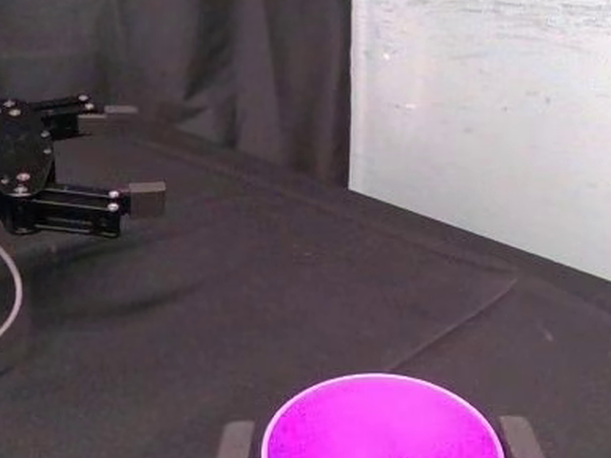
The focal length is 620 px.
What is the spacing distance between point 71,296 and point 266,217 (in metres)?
0.171

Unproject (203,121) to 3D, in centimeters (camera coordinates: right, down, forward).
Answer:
(-13.7, -14.5, 85.9)

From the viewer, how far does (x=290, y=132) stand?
897 millimetres

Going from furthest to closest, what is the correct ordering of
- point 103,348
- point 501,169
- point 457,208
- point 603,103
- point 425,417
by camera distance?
point 457,208, point 501,169, point 603,103, point 103,348, point 425,417

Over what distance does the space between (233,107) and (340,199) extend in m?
0.369

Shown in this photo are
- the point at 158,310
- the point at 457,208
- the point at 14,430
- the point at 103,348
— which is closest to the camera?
the point at 14,430

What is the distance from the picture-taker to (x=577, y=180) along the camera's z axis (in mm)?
700

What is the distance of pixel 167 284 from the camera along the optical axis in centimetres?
41.5

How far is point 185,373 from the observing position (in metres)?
0.326

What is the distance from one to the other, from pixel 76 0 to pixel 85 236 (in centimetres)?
37.7

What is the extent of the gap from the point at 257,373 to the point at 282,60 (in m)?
0.618

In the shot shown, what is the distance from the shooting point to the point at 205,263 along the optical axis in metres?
0.444

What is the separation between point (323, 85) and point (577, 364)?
622mm

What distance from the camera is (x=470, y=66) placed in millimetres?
765

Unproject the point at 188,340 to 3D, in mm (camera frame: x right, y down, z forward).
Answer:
(-66, 64, 354)

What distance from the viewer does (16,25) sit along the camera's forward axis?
2.346 feet

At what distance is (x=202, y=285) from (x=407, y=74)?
531mm

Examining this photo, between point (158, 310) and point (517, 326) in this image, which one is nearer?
point (517, 326)

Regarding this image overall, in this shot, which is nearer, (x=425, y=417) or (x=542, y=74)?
(x=425, y=417)

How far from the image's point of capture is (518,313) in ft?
1.220

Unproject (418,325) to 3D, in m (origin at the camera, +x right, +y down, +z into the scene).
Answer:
(0.067, 0.057, 0.364)

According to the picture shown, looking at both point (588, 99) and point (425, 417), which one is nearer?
point (425, 417)

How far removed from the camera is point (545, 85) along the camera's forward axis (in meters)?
0.697
